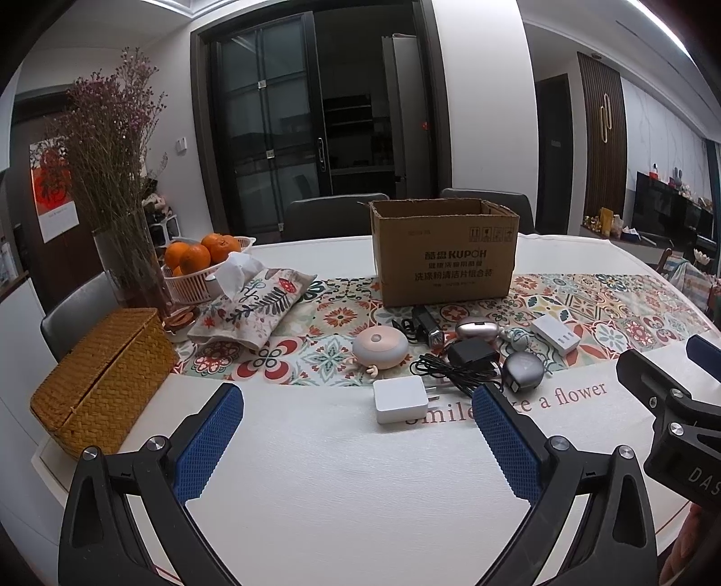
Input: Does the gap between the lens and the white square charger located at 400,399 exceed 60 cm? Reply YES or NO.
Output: NO.
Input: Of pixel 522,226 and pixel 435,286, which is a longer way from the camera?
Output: Pixel 522,226.
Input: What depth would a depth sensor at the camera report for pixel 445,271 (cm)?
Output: Approximately 41 cm.
